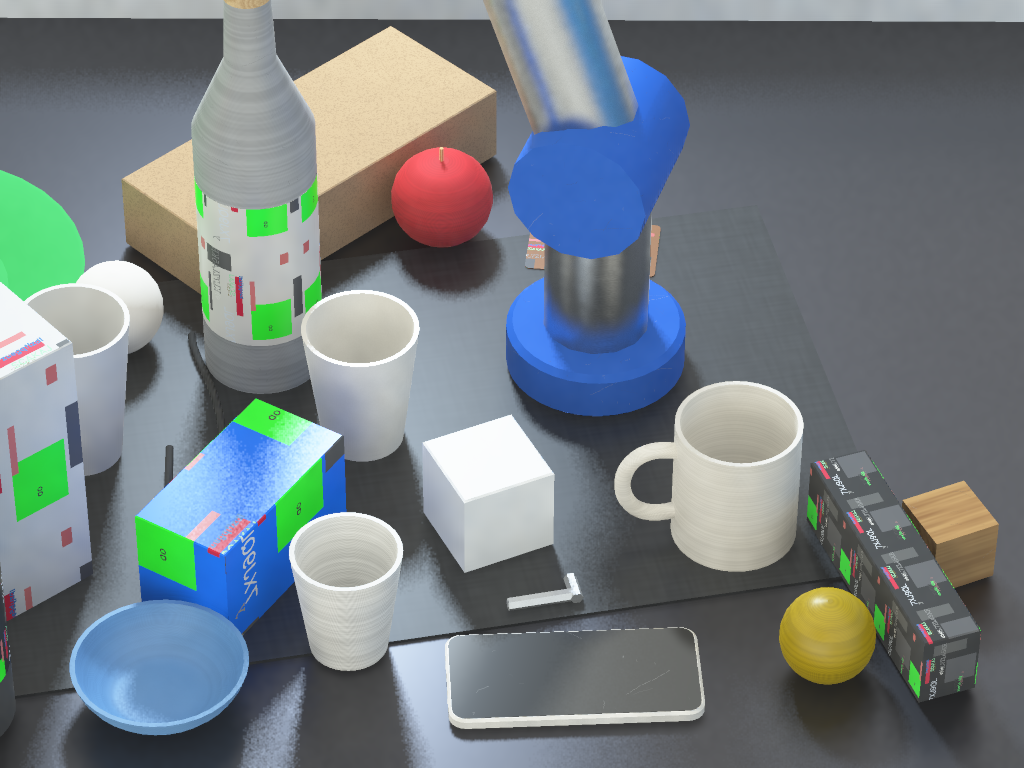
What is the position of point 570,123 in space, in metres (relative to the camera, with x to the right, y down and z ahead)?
(0.035, -0.157, 2.430)

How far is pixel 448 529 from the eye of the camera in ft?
8.03

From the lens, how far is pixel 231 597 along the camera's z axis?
2.37m

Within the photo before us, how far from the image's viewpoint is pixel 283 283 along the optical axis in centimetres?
251.1

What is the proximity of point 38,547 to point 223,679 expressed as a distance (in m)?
0.14

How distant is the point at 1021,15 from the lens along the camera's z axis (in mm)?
2871

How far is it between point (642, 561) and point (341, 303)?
0.25 m

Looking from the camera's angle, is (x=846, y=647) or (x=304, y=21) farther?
(x=304, y=21)

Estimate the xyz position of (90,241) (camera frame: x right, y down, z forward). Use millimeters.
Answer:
(-280, -95, 2685)

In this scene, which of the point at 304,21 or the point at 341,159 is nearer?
the point at 341,159

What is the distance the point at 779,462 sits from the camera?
239.7 cm

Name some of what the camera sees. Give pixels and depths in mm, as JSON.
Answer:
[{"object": "phone", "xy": [573, 678], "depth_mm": 2368}, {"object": "cube", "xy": [488, 493], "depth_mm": 2409}]

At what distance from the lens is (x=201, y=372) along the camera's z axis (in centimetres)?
257.6

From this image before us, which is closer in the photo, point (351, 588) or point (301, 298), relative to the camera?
point (351, 588)

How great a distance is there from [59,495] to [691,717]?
1.294 ft

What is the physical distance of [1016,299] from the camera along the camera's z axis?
8.671 ft

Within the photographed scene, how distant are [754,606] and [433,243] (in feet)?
1.24

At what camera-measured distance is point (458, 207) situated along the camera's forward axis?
8.654ft
